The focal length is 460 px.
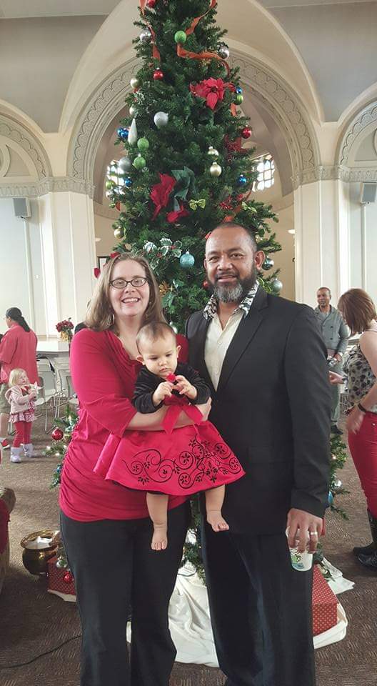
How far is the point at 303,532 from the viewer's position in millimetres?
1629

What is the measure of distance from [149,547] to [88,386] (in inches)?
24.8

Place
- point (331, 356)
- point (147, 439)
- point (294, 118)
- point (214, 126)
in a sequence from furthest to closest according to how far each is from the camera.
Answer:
point (294, 118) → point (331, 356) → point (214, 126) → point (147, 439)

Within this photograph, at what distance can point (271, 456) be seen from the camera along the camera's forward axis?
5.64 feet

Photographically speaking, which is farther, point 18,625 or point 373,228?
point 373,228

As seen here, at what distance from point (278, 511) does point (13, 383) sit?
478 centimetres

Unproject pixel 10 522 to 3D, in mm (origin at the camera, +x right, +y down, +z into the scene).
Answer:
(-1618, 1631, 4199)

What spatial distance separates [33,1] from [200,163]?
9356 millimetres

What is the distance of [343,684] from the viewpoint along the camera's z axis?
2.28 m

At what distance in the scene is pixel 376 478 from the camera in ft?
10.4

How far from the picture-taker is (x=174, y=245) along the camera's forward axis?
8.67 feet

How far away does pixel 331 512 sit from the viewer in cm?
432

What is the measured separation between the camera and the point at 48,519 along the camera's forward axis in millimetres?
4254

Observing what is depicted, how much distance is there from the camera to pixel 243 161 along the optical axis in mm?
2801

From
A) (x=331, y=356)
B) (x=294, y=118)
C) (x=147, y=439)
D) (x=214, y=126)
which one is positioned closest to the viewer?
(x=147, y=439)

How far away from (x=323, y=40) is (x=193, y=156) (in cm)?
907

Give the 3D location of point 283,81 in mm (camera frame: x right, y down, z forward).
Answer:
(2053, -5622, 9961)

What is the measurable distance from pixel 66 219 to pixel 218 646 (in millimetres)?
9709

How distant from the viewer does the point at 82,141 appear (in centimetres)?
1011

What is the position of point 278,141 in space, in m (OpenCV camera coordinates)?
(2.51, -5.61, 12.87)

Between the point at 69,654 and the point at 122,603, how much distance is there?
1263 mm

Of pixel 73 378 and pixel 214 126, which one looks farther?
pixel 214 126

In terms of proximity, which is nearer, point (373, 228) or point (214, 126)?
point (214, 126)
